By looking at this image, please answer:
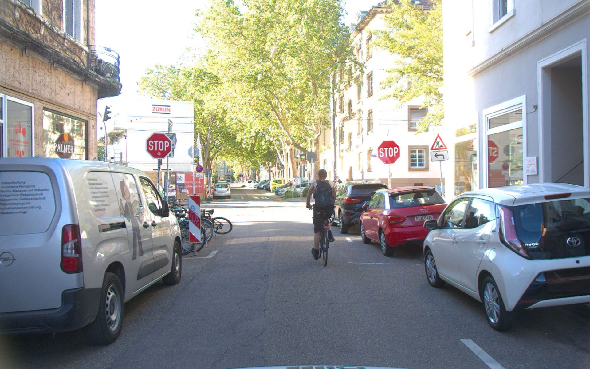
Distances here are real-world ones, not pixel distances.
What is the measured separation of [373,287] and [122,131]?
1683 inches

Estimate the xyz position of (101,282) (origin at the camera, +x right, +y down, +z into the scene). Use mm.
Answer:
(-1857, 903, 4652)

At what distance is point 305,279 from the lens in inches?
314

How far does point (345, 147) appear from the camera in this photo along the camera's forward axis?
53163mm

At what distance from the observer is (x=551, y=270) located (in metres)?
5.07

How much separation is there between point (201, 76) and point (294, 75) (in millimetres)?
11681

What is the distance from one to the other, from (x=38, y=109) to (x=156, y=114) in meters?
34.5

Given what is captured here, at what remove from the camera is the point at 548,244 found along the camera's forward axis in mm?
5180

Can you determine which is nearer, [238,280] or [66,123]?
[238,280]

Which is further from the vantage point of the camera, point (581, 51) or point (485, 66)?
point (485, 66)

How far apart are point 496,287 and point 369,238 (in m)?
7.81

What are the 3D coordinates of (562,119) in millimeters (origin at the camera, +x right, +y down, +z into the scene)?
(5900, -1334, 11135)

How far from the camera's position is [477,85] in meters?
14.9

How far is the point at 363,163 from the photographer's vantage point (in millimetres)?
46111

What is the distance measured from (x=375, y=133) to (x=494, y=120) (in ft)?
93.1

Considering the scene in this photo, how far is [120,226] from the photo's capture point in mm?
5350

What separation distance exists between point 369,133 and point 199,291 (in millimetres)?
38008

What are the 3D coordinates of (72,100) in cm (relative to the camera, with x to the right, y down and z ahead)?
(-639, -217, 1398)

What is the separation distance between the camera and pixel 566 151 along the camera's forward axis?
11.2m

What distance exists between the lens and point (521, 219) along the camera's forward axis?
534 cm

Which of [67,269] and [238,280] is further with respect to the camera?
[238,280]

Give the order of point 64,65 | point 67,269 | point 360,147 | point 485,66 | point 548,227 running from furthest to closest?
point 360,147 > point 485,66 > point 64,65 > point 548,227 > point 67,269

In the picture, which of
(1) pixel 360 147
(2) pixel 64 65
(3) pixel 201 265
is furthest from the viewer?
(1) pixel 360 147
